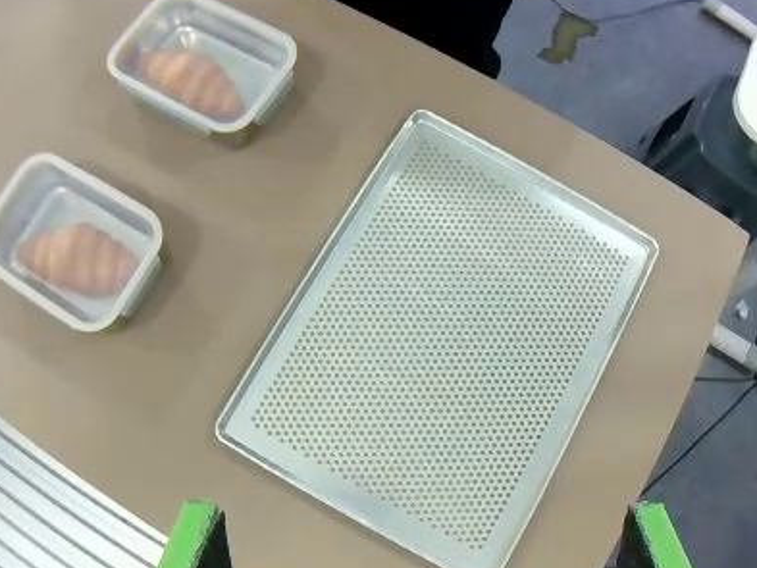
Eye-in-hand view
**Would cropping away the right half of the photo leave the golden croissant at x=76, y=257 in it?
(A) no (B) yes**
B

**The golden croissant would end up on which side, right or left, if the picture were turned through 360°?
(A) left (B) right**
A

